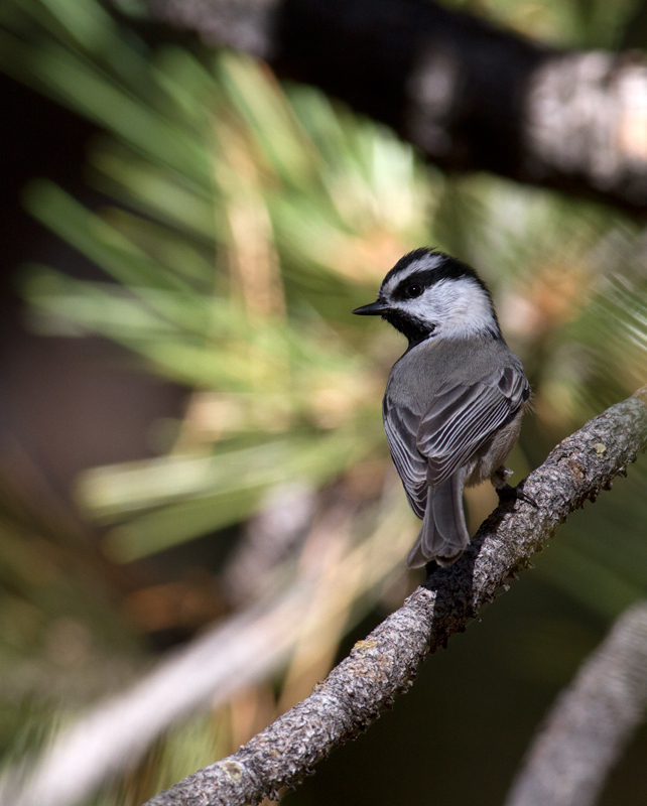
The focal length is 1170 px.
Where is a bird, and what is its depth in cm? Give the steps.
Position in the image: (446, 395)
Opposite edges: (437, 250), (453, 561)
Apparent span = sqrt((453 - 437)^2 + (561 - 250)^2) = 311 px
Actual span ≈ 11.0 cm
Distance from the camera = focal length * actual span / apparent span = 1170 * 11.0 / 311 = 41.4 cm
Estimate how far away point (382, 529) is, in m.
0.410
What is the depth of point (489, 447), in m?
0.413
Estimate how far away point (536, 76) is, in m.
0.348
